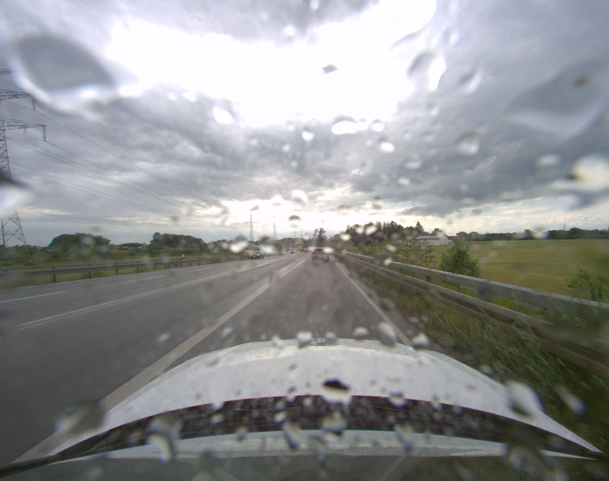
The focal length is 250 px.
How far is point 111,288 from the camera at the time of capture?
10.2 m

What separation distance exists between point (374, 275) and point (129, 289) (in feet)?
32.7

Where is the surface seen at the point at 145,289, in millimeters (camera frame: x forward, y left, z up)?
(9939, 6188, -1889)

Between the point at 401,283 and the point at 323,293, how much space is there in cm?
242

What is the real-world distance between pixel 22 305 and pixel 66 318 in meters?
2.92

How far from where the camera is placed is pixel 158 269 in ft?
73.8

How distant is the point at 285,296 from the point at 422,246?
92.4ft

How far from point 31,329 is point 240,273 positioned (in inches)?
420

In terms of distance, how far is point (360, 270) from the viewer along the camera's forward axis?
13.1 metres

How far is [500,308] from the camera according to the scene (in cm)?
299

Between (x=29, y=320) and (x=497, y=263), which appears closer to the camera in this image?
(x=29, y=320)

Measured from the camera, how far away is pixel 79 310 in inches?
255

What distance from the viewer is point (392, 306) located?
6.01 meters

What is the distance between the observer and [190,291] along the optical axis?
29.8ft

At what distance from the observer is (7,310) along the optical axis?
22.5 ft

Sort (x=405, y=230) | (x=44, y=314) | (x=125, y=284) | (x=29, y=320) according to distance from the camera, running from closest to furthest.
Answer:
(x=29, y=320) < (x=44, y=314) < (x=125, y=284) < (x=405, y=230)

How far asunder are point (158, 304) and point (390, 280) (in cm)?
733

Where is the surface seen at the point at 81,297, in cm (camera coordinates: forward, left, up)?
(840, 727, -185)

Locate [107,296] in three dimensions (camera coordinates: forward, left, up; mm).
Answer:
(8453, 6491, -1836)

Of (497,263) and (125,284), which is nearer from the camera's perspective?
(125,284)

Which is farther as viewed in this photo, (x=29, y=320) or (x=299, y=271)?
(x=299, y=271)

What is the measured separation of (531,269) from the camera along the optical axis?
3835 centimetres

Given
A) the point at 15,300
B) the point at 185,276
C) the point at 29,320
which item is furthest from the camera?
the point at 185,276
